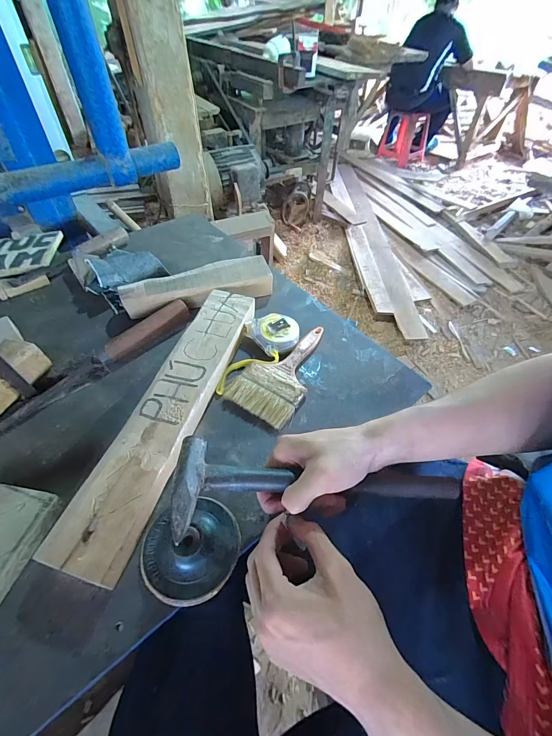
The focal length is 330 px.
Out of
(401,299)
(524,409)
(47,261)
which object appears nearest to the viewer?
(524,409)

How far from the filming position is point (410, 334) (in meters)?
1.62

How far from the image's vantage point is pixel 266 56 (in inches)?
57.62

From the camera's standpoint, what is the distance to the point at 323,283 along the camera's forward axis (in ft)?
6.15

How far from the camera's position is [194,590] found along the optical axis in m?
0.29

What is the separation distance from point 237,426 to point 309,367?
137mm

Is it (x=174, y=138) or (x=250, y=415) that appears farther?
(x=174, y=138)

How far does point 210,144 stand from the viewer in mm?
1566

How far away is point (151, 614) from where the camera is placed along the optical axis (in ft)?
0.96

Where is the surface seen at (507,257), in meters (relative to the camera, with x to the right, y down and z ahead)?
(1.392, -0.661, 1.992)

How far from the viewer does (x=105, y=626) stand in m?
0.28

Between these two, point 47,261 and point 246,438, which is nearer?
point 246,438

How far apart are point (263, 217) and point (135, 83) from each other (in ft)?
1.67

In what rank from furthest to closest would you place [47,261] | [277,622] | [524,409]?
[47,261], [524,409], [277,622]

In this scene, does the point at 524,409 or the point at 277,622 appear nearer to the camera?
the point at 277,622

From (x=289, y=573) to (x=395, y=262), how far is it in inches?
77.00

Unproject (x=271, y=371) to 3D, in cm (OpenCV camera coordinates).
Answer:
(-0.6, 0.5, 45.4)

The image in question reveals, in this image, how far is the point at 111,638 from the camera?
0.915 feet

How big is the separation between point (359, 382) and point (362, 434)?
0.17m

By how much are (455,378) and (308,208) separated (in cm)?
133.3

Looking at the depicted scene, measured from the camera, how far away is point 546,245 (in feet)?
6.49

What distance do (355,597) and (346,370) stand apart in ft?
0.97

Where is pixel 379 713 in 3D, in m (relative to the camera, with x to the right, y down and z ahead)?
(0.063, 0.212, 0.204)
